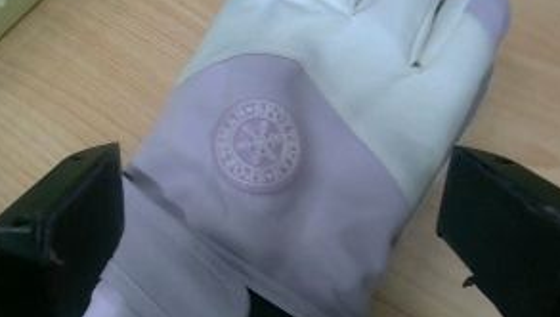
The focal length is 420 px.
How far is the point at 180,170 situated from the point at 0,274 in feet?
0.247

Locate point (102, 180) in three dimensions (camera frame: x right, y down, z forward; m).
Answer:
(-0.037, 0.005, 0.084)

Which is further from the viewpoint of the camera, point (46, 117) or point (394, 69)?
point (46, 117)

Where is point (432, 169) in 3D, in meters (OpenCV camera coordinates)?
(0.050, 0.003, 0.142)

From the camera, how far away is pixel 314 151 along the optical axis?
0.135m

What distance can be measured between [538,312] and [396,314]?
11.1cm

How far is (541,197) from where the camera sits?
7.5 cm

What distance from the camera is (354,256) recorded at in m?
0.128

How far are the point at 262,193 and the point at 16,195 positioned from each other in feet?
0.505

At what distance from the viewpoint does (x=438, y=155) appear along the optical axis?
144 millimetres

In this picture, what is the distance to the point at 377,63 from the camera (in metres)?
0.149

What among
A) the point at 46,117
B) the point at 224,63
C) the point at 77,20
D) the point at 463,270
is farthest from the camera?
the point at 77,20

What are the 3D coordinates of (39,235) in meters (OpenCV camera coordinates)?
(-0.037, 0.012, 0.061)

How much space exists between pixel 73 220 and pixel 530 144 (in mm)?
204

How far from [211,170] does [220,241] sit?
0.073 ft

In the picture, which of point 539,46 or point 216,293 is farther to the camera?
point 539,46

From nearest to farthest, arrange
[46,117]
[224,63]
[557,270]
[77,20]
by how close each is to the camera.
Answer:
1. [557,270]
2. [224,63]
3. [46,117]
4. [77,20]

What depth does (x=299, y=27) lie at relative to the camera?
0.153 meters

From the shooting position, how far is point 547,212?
0.071 m

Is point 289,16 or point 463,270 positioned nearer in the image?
point 289,16

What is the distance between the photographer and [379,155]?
13.7cm

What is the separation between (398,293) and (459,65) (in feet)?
0.311

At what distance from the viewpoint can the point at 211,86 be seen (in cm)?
14.1
